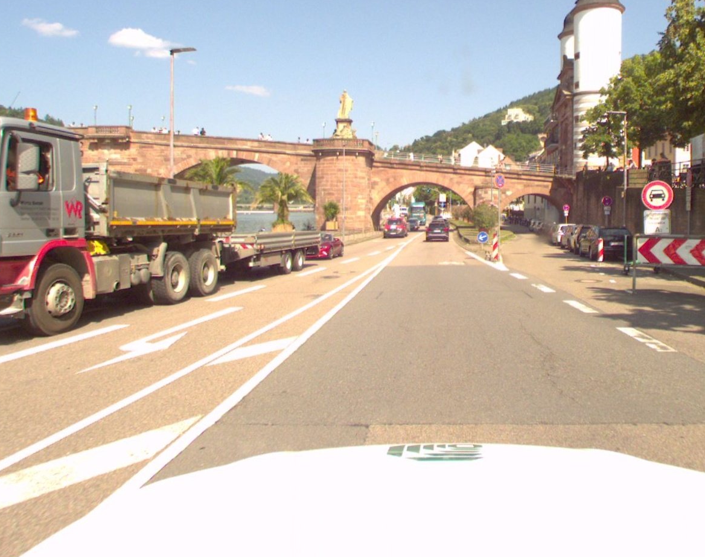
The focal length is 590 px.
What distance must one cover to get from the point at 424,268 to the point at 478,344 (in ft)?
41.5

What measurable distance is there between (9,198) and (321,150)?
2109 inches

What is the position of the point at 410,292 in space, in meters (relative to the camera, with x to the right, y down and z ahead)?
(1.37, 0.29, 13.21)

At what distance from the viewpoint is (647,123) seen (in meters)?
33.5

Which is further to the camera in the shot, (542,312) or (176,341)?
(542,312)

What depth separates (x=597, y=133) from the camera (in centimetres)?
4337

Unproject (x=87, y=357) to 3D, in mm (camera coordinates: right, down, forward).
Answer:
(-3079, 892, 7540)

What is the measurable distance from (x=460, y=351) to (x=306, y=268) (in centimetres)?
1517

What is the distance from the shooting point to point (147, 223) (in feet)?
37.6

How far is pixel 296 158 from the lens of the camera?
66.1 meters

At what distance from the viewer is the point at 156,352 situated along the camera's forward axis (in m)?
7.71

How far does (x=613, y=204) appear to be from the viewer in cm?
3490

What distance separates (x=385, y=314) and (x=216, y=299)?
4.78 meters

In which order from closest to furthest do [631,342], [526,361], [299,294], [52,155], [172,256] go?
[526,361]
[631,342]
[52,155]
[172,256]
[299,294]

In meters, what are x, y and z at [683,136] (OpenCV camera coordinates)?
(19.69, -8.25, 31.96)

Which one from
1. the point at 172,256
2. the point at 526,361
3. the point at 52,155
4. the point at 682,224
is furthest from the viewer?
the point at 682,224

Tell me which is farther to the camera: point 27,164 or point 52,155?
point 52,155

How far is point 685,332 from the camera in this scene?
24.8ft

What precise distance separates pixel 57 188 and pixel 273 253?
912 centimetres

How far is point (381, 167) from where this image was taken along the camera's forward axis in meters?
64.8

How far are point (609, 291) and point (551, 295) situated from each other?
5.69 ft

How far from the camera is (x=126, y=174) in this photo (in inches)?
416

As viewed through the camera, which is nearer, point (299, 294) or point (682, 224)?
point (299, 294)
